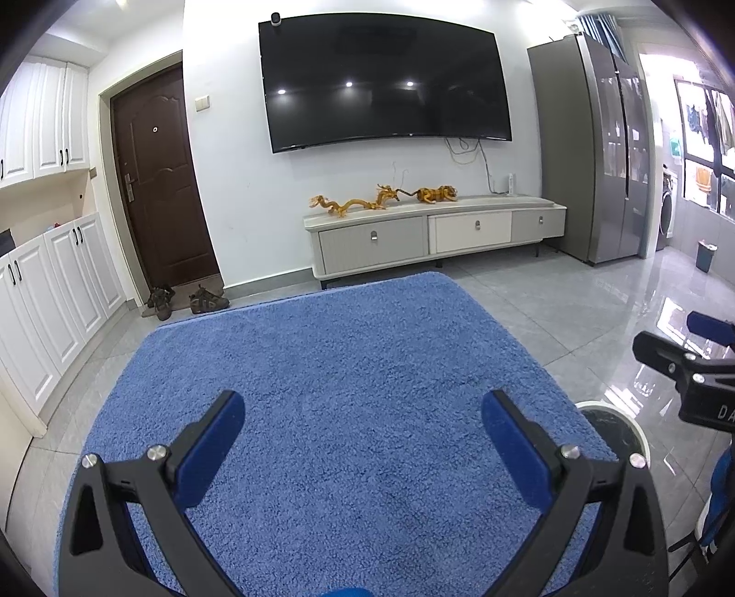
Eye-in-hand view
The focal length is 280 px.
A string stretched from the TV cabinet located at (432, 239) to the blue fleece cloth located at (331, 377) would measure 1.3m.
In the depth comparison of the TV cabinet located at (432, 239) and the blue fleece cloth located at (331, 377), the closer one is the blue fleece cloth.
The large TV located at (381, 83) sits 1.2m from the camera.
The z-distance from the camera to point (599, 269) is 1.5m.
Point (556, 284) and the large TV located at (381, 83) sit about 1.5m from each other.
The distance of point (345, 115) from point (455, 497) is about 1.6m.
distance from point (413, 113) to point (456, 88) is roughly 0.4m
